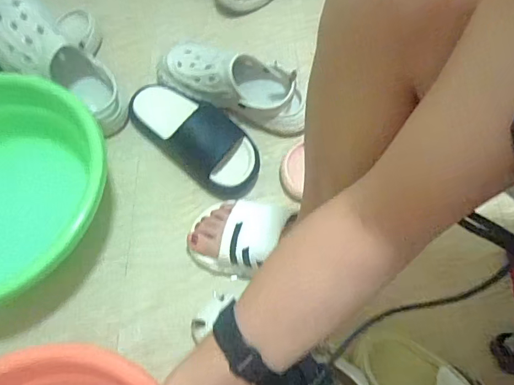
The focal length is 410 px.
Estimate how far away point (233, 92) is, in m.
0.70
